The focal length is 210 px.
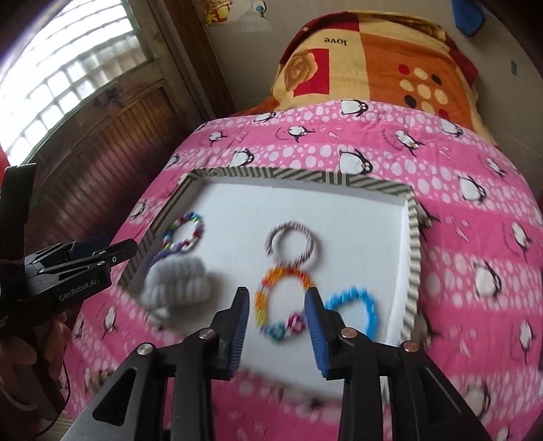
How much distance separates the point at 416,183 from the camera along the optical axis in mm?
232

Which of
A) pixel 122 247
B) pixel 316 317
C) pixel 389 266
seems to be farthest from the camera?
pixel 389 266

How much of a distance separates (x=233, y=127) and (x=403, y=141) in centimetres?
35.0

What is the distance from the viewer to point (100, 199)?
388mm

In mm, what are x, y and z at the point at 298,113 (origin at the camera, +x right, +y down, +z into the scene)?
(50, -251, 357)

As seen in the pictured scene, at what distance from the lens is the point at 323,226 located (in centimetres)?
23.6

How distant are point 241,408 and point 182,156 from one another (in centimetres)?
45.5

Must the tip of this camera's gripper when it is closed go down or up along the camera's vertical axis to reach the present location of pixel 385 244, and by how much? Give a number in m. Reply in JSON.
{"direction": "up", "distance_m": 0.032}

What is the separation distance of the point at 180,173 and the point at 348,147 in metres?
0.310

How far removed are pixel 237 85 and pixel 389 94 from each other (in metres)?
0.562

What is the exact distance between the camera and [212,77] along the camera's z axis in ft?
1.809

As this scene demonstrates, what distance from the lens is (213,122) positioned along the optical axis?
0.450m

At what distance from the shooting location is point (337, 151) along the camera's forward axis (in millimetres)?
287

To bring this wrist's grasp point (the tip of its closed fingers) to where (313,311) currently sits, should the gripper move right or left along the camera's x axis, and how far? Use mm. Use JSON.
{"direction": "right", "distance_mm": 18}

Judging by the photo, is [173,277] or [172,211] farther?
[172,211]

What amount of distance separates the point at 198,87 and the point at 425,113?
672 millimetres

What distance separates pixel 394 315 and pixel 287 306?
0.105 m

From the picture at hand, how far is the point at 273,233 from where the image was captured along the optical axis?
23.9 centimetres

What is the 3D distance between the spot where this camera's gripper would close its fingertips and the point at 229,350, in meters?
0.062

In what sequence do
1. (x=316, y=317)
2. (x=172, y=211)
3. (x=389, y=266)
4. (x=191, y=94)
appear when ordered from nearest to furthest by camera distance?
(x=316, y=317) < (x=389, y=266) < (x=172, y=211) < (x=191, y=94)

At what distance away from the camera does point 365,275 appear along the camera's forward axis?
0.634 ft

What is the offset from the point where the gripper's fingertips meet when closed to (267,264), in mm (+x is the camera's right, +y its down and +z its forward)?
(-8, -10, 98)

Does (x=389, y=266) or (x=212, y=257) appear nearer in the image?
(x=389, y=266)

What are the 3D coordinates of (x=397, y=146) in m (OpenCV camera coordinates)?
(0.192, -0.146, 0.260)

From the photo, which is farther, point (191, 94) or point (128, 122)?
point (191, 94)

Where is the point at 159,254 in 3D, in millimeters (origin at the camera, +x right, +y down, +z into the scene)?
(-164, 20, 270)

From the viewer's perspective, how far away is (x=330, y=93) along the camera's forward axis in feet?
1.098
